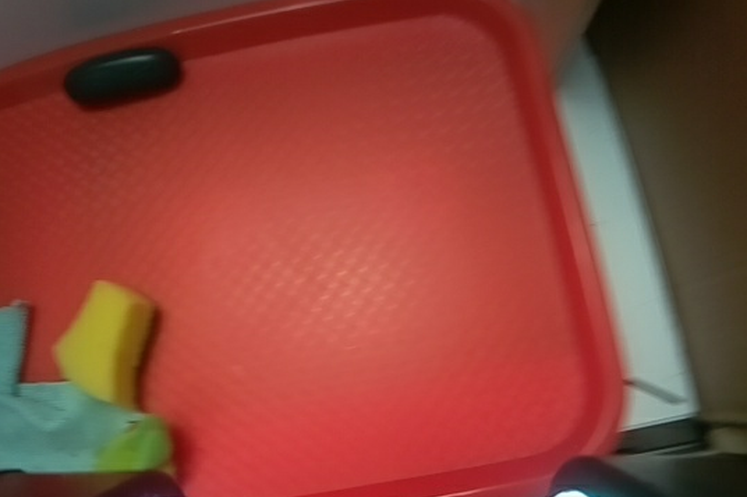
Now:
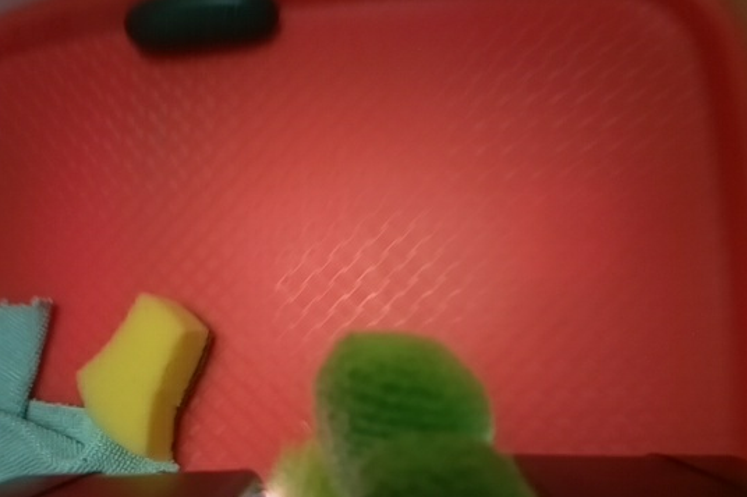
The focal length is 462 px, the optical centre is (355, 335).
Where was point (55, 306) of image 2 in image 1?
[32, 307]
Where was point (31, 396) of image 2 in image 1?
[20, 380]
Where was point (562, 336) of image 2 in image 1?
[419, 275]
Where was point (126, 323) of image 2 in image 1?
[88, 304]
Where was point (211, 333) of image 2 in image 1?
[156, 308]
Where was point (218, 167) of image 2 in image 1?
[148, 185]
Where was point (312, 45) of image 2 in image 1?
[210, 85]
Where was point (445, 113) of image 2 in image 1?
[314, 124]
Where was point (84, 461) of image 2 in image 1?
[67, 420]
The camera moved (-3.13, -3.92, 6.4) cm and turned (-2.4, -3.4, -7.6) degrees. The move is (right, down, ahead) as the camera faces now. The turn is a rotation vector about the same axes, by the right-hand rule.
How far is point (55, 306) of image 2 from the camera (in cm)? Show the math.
Match in image 1: (32, 307)
Lens distortion: too large to triangulate
Estimated depth ≈ 21.6 cm
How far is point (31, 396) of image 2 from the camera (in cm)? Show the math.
Match in image 1: (20, 380)
Lens distortion: too large to triangulate
Estimated depth ≈ 21.2 cm
